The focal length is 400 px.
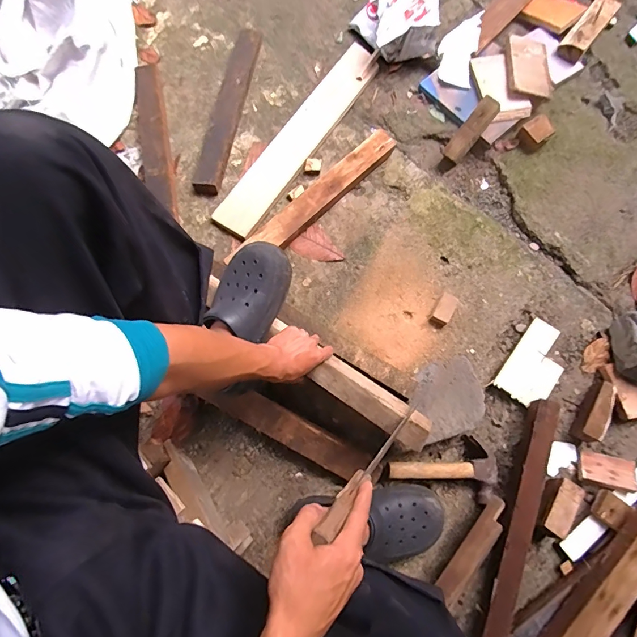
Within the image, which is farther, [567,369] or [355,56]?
[355,56]

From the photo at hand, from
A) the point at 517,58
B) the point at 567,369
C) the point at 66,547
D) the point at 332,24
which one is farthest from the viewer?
the point at 332,24

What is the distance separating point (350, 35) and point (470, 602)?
1.383m

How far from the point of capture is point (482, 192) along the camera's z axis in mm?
1013

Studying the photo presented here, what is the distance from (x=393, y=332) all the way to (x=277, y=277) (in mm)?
327

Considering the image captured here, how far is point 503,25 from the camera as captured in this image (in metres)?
1.077

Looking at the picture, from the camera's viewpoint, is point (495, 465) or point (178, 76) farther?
point (178, 76)

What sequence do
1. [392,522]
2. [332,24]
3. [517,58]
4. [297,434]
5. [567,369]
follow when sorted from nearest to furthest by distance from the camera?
[392,522], [297,434], [567,369], [517,58], [332,24]

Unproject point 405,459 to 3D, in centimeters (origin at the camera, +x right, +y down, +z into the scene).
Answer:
(16.8, 27.3, 78.1)

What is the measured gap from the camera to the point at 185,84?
3.553 ft

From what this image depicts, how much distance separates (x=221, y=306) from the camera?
0.672 metres

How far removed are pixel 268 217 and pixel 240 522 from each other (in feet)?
2.136

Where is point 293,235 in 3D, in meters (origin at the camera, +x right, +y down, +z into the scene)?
(-0.056, -0.189, 0.918)

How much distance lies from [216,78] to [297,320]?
758 millimetres

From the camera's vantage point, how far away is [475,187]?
3.349ft

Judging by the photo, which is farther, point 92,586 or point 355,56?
point 355,56

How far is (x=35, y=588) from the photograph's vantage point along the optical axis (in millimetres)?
309

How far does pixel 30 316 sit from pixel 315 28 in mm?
1211

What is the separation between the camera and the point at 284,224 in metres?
0.904

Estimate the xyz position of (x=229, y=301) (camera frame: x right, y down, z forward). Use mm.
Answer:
(-148, -29, 672)

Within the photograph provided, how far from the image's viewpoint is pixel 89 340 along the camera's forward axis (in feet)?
1.044

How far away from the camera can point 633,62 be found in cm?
109.4

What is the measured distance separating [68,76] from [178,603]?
1.173 metres
